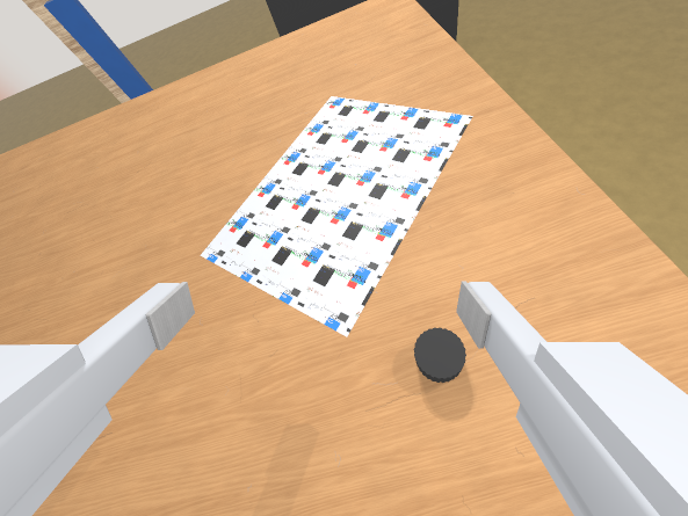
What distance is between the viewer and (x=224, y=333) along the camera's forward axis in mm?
291

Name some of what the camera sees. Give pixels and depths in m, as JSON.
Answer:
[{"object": "cap", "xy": [440, 355], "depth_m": 0.207}]

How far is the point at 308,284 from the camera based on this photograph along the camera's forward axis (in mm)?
293

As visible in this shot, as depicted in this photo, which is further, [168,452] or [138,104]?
[138,104]

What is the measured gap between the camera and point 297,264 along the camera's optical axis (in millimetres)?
308

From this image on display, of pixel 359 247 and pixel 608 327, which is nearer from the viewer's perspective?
pixel 608 327

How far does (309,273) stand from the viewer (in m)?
0.299

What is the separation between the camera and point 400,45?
1.519 feet

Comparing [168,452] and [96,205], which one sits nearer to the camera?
[168,452]

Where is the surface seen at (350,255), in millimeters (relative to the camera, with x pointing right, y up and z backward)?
(7, 2, -296)

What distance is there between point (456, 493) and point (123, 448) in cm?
27.8

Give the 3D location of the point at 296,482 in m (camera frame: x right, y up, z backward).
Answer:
(-0.035, -0.165, -0.212)

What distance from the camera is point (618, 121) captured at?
131.4 cm

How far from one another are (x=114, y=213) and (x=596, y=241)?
58.3cm

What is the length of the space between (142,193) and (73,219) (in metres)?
0.117

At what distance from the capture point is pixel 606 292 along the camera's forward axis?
0.219m

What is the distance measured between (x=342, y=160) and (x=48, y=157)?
61.4 centimetres

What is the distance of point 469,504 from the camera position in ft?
0.594
